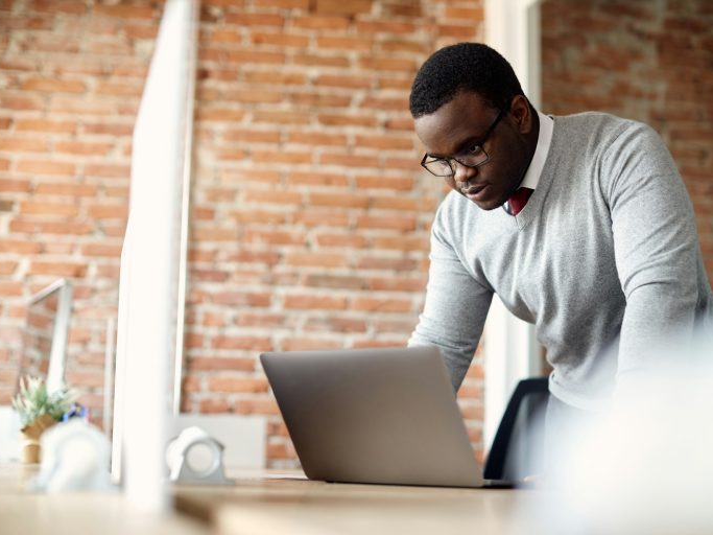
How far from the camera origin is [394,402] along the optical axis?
128 centimetres

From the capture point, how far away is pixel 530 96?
11.8 ft

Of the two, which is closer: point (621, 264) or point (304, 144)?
point (621, 264)

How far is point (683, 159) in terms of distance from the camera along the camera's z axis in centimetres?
341

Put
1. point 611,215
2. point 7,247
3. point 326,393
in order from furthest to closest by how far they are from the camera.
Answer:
point 7,247 > point 611,215 > point 326,393

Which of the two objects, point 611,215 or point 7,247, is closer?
point 611,215

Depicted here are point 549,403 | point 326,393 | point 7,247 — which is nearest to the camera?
point 326,393

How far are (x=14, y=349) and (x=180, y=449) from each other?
8.05 feet

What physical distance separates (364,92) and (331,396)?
8.31ft

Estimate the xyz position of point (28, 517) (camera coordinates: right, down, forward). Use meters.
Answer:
(-0.22, 0.17, 0.64)

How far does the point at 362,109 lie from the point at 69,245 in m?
1.25

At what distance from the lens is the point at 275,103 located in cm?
372

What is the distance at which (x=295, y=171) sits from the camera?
3.68 meters

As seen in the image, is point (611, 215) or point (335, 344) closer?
point (611, 215)

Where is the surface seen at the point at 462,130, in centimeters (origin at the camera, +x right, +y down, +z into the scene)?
(19, -25, 169)

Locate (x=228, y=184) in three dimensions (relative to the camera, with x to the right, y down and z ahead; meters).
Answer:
(-0.50, -0.32, 3.65)

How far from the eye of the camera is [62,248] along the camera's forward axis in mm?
3518

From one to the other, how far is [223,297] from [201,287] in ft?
0.30

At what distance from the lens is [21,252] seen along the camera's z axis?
350 cm

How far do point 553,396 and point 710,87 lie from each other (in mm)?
1892

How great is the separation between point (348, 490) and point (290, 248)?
2.56 m

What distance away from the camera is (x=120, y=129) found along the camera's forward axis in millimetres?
3627

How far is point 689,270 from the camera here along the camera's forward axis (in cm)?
145
